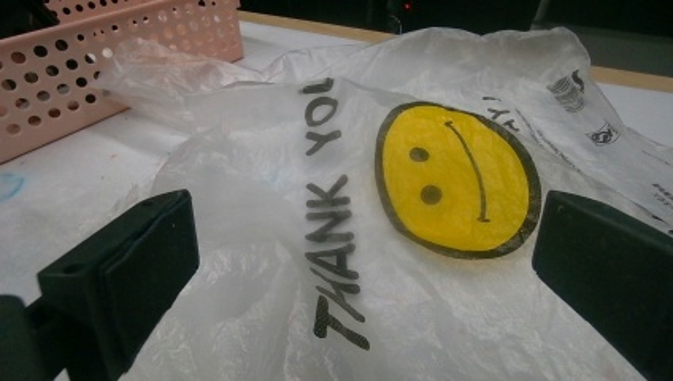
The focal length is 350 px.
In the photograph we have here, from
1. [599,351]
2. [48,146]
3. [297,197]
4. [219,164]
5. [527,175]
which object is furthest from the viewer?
[48,146]

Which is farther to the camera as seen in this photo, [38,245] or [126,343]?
[38,245]

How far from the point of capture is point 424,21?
1.82 m

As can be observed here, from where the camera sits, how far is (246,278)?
7.03 inches

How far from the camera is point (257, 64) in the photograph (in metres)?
0.40

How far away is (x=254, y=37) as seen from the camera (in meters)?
0.47

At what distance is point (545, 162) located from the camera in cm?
21.0

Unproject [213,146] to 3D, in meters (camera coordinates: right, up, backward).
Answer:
(-0.096, 0.034, -0.271)

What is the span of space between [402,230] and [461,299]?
0.05m

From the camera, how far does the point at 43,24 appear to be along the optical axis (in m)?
0.30

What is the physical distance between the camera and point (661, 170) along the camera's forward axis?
8.46 inches

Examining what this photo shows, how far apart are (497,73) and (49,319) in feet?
1.10

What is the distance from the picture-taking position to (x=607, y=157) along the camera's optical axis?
0.23 metres

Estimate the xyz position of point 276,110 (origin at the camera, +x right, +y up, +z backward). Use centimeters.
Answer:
(-4.9, 6.6, -28.4)

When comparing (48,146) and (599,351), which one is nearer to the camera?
(599,351)

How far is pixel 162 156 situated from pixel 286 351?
7.58 inches

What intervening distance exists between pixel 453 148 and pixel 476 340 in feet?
0.35

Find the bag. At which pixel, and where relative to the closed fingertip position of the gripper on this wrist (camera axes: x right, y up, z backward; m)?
[318,302], offset (-0.017, -0.047, -0.054)
